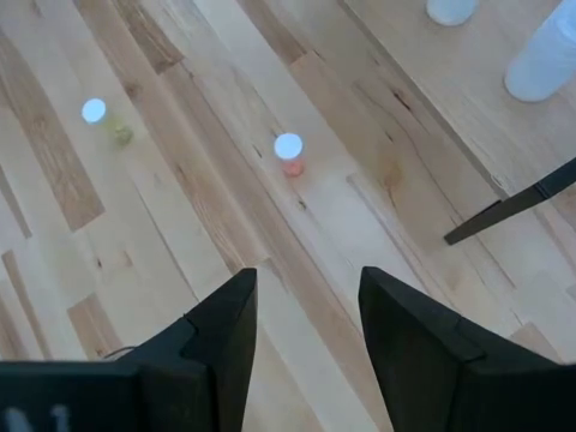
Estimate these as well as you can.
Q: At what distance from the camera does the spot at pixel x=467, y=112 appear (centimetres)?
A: The camera sees the spot at pixel x=467, y=112 at a depth of 26.6 centimetres.
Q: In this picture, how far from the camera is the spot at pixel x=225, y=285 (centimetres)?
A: The distance from the camera to the spot at pixel x=225, y=285 is 9.3 centimetres.
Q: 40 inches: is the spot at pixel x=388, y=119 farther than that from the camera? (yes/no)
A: No
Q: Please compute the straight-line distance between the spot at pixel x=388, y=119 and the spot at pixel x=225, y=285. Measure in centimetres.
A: From the spot at pixel x=388, y=119 to the spot at pixel x=225, y=285 it is 37.7 centimetres.
